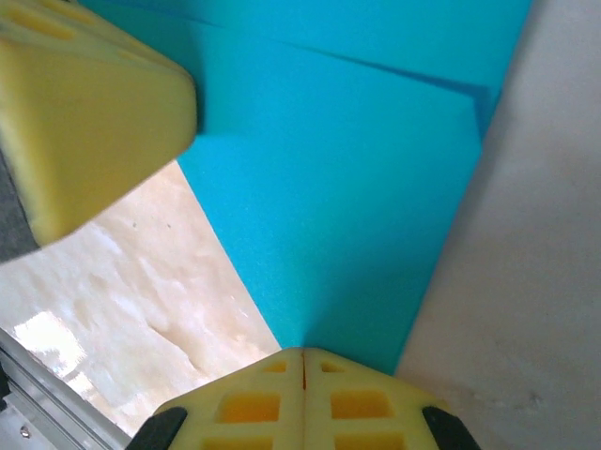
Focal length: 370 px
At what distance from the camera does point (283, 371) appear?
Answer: 7.9 centimeters
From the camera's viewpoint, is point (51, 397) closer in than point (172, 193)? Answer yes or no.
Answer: no
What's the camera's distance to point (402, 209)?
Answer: 6.6 centimeters
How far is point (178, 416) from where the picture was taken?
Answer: 6.1 centimeters
